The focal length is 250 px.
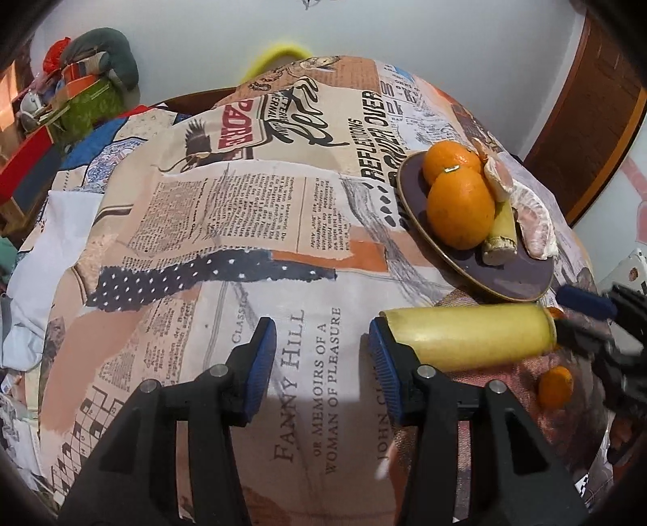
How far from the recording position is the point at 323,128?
313 millimetres

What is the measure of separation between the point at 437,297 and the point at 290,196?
0.13 metres

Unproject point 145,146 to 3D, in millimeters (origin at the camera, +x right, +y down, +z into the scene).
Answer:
(-212, -135, 215)

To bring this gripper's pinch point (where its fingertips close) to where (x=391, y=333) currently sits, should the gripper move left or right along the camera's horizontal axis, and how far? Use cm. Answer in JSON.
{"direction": "right", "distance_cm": 2.9}

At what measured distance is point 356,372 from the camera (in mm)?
119

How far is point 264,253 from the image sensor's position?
150 millimetres

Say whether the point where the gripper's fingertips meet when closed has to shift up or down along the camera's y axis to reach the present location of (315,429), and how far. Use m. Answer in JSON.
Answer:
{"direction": "down", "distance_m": 0.044}

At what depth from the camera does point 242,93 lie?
444 millimetres

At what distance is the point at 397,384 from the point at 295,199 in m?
0.15

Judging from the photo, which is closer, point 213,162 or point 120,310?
point 120,310

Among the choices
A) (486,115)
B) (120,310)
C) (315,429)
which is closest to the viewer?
(315,429)

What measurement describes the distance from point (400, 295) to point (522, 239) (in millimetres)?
182

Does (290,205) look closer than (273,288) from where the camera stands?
No

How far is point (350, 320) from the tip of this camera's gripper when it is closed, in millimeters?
16

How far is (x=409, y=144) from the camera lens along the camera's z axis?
30.9 cm

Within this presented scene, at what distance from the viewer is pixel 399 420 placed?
0.207 feet

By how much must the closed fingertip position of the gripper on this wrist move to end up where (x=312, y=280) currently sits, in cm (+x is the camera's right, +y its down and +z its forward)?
(-0.7, -2.3, 1.5)

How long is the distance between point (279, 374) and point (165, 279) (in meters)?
0.10

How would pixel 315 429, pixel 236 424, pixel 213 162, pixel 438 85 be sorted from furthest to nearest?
pixel 438 85
pixel 213 162
pixel 315 429
pixel 236 424

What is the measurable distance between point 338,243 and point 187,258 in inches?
4.12

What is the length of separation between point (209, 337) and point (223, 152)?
183mm

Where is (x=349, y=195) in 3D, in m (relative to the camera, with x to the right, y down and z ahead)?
(0.020, -0.053, 0.196)

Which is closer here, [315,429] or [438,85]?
[315,429]

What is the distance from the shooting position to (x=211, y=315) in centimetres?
12.3

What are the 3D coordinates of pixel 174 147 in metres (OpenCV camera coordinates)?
(-0.170, -0.129, 0.223)

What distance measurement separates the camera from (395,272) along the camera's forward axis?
0.16 m

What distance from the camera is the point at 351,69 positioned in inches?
16.91
